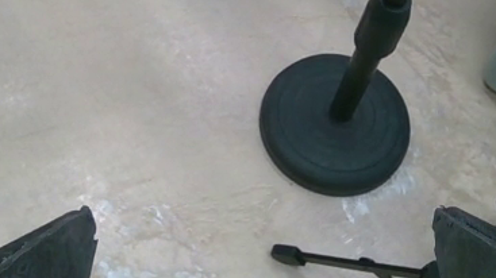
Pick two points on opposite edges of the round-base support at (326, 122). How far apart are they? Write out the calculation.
Actual span ≈ 10.8 cm
Endpoints: (265, 93), (403, 159)
Apparent span = √((403 − 265)² + (159 − 93)²) = 153 px
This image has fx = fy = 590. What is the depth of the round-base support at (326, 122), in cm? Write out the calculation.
Distance = focal length × actual span / apparent span = 590 × 10.8 / 153 = 41.6 cm
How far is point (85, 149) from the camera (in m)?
0.40
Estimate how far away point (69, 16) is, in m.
0.45
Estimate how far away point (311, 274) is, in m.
0.38
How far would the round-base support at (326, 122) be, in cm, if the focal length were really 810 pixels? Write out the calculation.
Distance = focal length × actual span / apparent span = 810 × 10.8 / 153 = 57.2 cm
